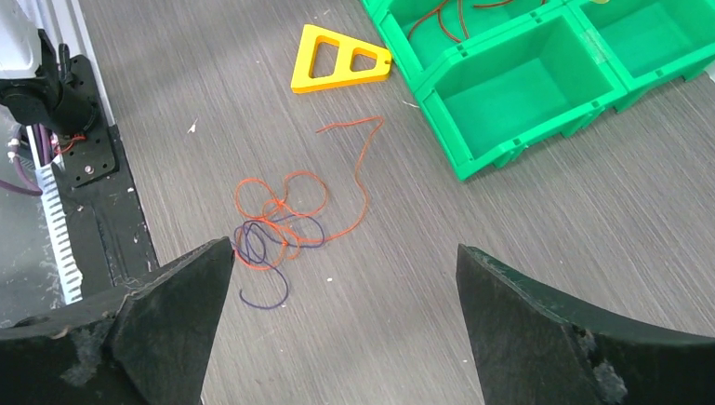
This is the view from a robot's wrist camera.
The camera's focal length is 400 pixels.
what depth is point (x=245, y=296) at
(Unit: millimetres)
478 mm

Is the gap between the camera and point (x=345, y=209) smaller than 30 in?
yes

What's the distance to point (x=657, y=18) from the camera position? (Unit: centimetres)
50.6 cm

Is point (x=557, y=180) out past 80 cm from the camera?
no

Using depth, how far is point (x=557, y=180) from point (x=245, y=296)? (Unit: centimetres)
39.3 cm

